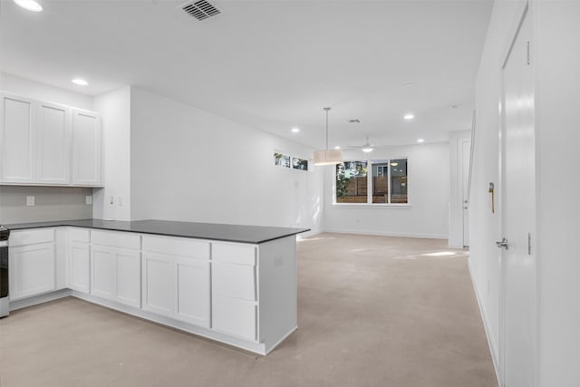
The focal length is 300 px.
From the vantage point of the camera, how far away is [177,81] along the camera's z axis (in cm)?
386

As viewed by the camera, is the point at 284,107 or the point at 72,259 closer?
the point at 72,259

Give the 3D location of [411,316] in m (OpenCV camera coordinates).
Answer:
(1.27, 1.28, 3.12)

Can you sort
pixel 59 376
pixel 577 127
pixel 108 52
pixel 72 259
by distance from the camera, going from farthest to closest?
pixel 72 259 > pixel 108 52 > pixel 59 376 > pixel 577 127

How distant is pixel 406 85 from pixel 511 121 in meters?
2.62

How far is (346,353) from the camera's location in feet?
7.89

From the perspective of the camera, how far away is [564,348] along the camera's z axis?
1.01 metres

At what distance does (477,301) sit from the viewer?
354cm

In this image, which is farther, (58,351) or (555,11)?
(58,351)

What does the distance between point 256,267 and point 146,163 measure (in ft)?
8.83

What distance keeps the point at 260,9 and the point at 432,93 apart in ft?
10.0

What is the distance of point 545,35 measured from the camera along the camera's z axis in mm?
1062

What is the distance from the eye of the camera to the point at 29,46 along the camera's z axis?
299 centimetres

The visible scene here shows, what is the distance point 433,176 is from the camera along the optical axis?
8.64 meters

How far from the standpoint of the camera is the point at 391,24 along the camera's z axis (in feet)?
8.63

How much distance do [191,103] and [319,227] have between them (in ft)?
20.2

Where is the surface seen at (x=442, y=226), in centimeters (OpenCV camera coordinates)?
(431, 92, 850)

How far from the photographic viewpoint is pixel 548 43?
1052 mm

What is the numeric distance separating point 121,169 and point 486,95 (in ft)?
14.2

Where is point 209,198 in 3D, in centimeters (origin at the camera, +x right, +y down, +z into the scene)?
(-139, 8, 521)

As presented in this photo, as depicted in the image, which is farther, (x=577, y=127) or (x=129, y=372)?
(x=129, y=372)

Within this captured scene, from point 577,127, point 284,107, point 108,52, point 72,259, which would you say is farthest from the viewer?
point 284,107

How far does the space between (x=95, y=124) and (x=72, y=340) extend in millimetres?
2846
